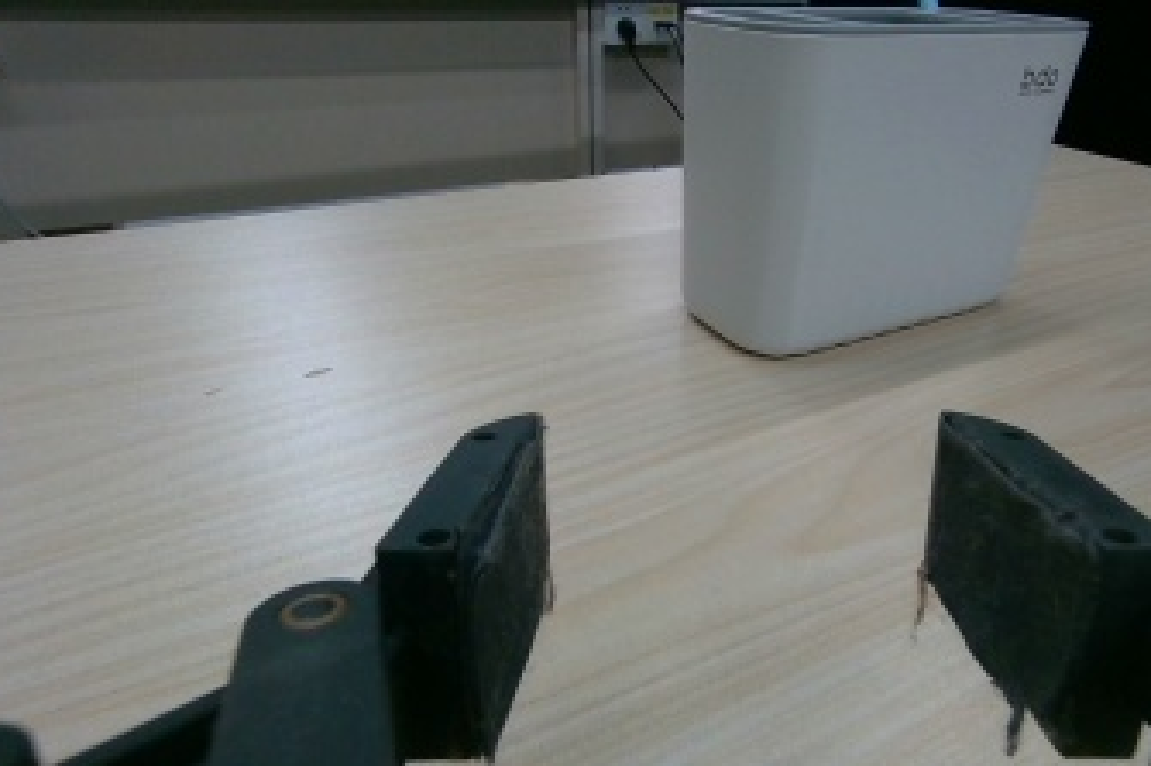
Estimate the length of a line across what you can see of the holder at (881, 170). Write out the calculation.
True size ≈ 14.2 cm
Edge pixels: (685, 178), (1039, 178)
Size in the image = 1039 − 685 = 354 px
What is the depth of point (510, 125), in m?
1.505
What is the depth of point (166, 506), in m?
0.195
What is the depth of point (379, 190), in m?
1.428
